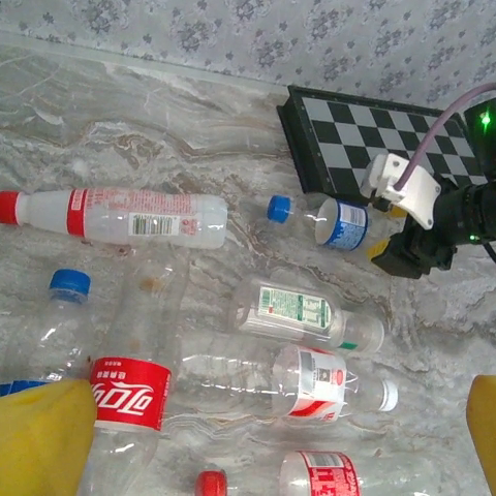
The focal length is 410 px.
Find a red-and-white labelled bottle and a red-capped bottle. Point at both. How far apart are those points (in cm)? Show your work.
Red-and-white labelled bottle: pixel (320, 380), depth ≈ 36.3 cm
Red-capped bottle: pixel (124, 217), depth ≈ 37.0 cm
Gap across the image ≈ 23.1 cm
Depth gap = 37.0 − 36.3 = 0.7 cm
Distance = √(gap across the image² + depth gap²) = √(23.1² + 0.7²) = 23.1 cm
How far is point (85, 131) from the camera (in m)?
0.453
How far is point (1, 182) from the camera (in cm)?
39.0
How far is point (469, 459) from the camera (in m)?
0.461
